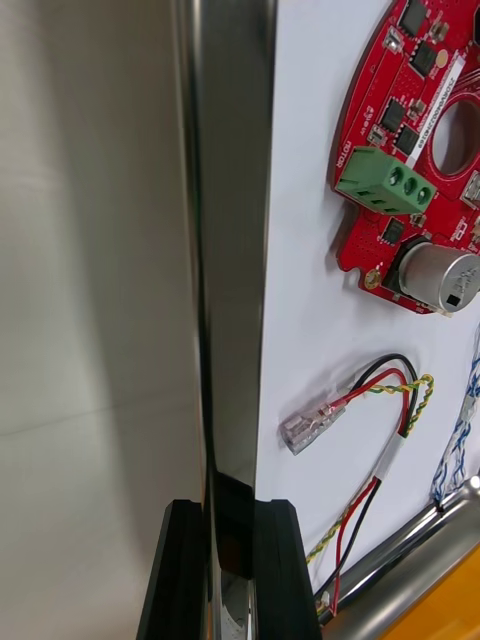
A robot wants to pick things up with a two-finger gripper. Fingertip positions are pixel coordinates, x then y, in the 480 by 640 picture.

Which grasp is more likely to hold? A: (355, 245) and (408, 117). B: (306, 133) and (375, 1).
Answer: A

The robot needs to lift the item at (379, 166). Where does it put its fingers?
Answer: [[356, 237], [410, 133]]

